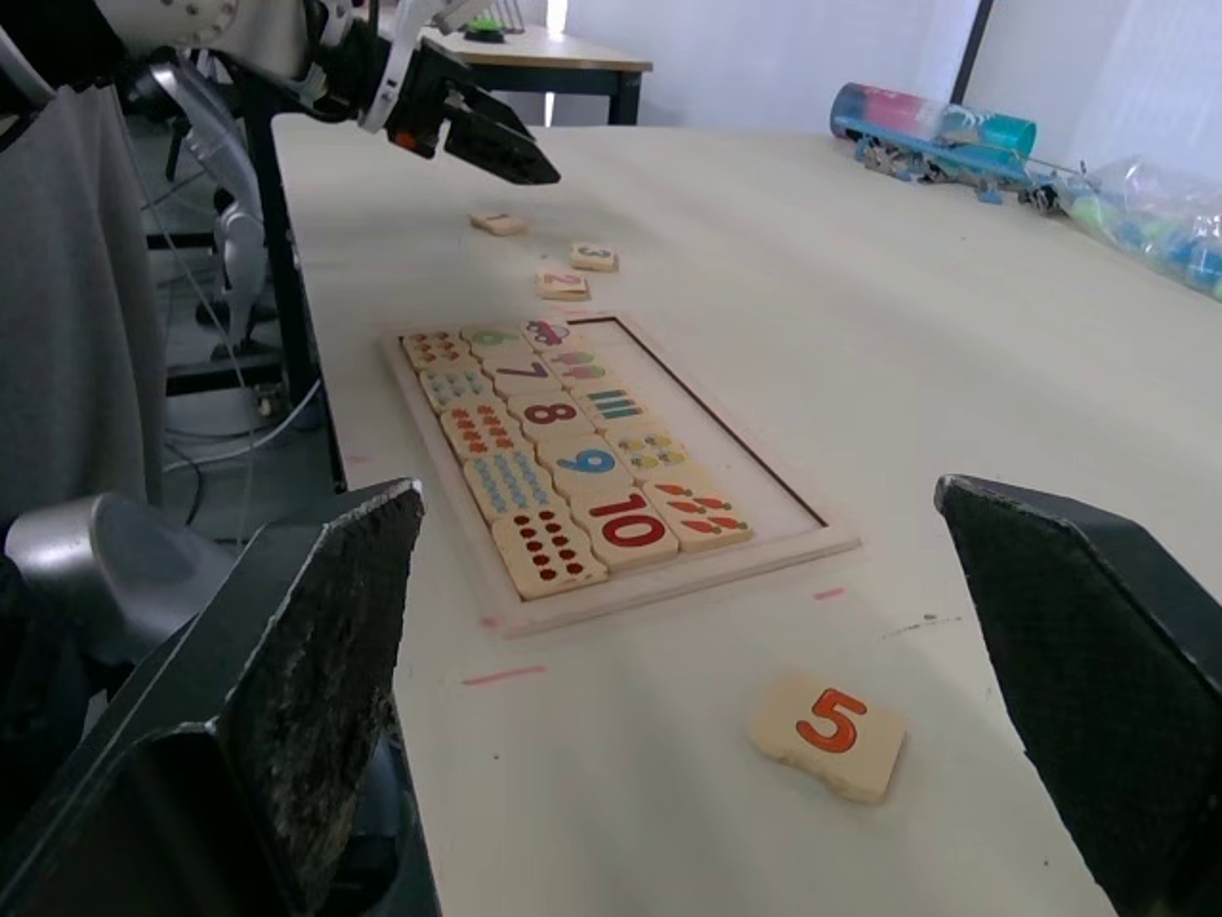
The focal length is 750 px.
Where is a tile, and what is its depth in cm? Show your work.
Location: (821, 730)
Edge pixels: (760, 704), (894, 765)
Apparent span = sqrt((894 - 760)^2 + (765 - 704)^2) = 147 px
Physical span ≈ 3.6 cm
Depth = focal length * physical span / apparent span = 750 * 3.6 / 147 = 18.4 cm
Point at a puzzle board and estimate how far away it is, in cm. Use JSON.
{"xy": [659, 505], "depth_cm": 26.3}
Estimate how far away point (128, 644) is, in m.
0.368
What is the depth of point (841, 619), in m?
0.232
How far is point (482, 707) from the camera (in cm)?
19.4
